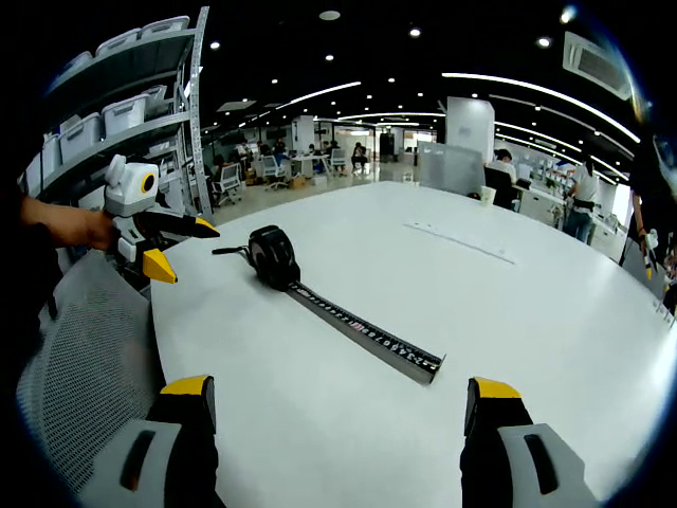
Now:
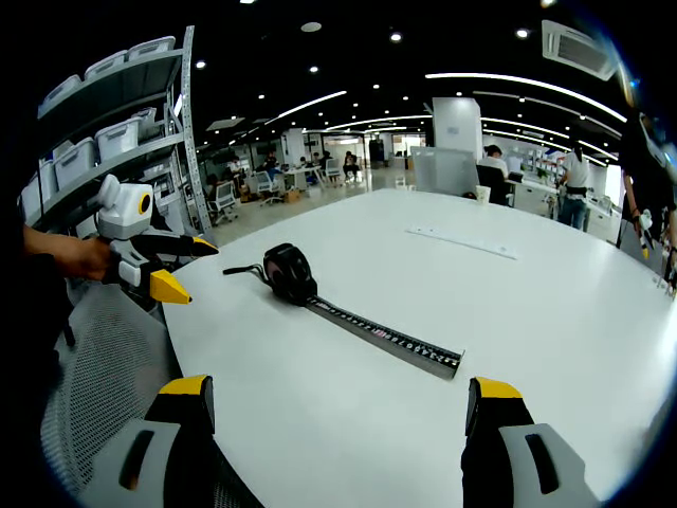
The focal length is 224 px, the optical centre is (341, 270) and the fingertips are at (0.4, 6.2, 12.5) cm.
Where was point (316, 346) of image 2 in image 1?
[291, 334]
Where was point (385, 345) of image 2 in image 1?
[362, 340]
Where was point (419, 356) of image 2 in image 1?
[396, 355]
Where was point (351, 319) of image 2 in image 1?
[330, 308]
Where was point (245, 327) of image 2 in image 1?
[225, 308]
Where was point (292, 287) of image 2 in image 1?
[274, 270]
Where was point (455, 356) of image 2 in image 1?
[435, 359]
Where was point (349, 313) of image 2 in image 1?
[328, 303]
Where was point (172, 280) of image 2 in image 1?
[162, 260]
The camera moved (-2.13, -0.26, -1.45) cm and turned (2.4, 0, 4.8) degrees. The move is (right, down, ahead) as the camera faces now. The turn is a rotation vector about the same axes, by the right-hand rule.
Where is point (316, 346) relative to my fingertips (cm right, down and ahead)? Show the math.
Match in image 1: (291, 334)
Lens distortion: small
With the camera's turn undone = (291, 334) rotated by (-2.4, 0, -4.8) degrees = (296, 348)
Disparity in x = 296 − 316 = -20 px
Pixels from centre = 296 − 341 = -45 px
Depth = (focal length × move right − pixels from centre × move ahead) ÷ disparity = (224 × (-2.13) − (-45) × (-1.45)) ÷ (-20) = (-477.12 − 65.25) ÷ (-20) = -542.37 ÷ (-20) = 27.1 cm
Right of the camera ≈ -3.2 cm
Down from the camera ≈ 9.6 cm
From the fingertips = (right, down, depth) − fingertips = (-3.2, 9.6, 27.1) − (0.4, 6.2, 12.5) = (-3.6, 3.4, 14.6) cm
If I closed now, would that point be between the fingertips? no
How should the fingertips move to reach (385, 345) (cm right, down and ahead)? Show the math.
Match in image 1: (362, 340)
Lens distortion: too large to triangulate
Depth ≈ 24.4 cm
Right of the camera ≈ 5.0 cm
Down from the camera ≈ 8.6 cm
From the fingertips = (right, down, depth) − fingertips = (5.0, 8.6, 24.4) − (0.4, 6.2, 12.5) = (4.6, 2.4, 11.9) cm
If I closed now, would that point be between the fingertips? no
